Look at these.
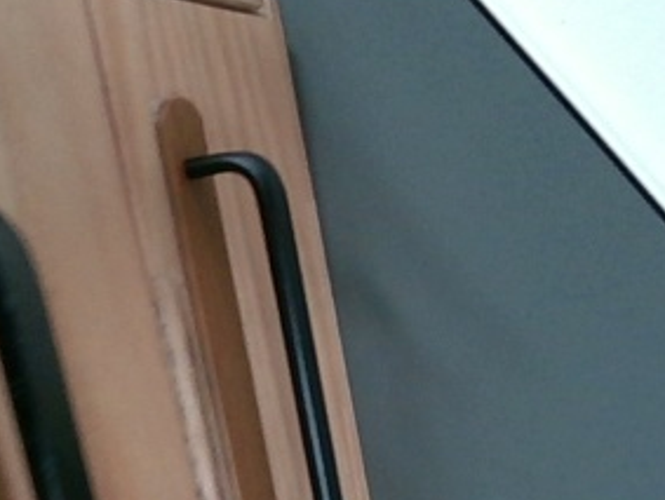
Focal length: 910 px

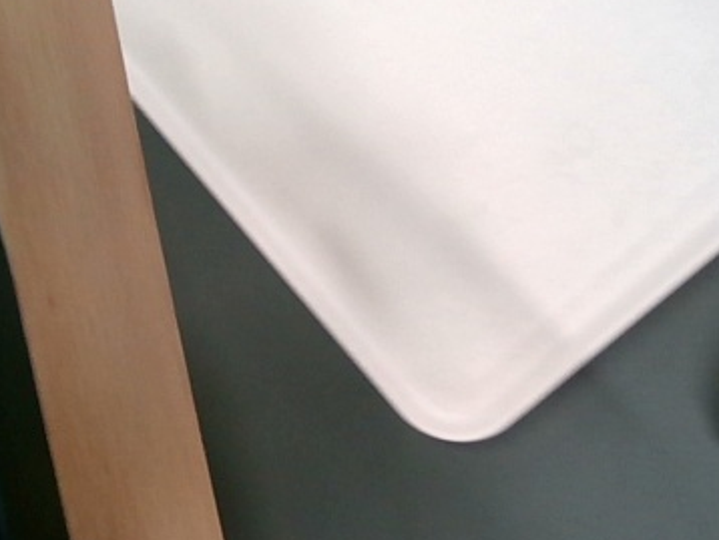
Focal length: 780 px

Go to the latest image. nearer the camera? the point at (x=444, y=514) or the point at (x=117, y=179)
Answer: The point at (x=117, y=179).
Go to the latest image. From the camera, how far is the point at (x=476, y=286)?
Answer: 35 centimetres.
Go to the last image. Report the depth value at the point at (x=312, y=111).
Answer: 36 centimetres.
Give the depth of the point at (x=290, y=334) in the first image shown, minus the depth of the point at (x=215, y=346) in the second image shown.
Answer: -8 centimetres.
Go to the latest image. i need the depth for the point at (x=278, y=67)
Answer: 37 centimetres.
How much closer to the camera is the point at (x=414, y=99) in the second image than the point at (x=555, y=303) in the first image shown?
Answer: 6 centimetres.
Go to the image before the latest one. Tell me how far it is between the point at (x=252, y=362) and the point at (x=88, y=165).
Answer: 11 centimetres.
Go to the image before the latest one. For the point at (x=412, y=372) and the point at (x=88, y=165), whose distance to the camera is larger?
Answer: The point at (x=412, y=372).
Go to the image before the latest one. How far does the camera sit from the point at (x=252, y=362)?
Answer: 33 centimetres.
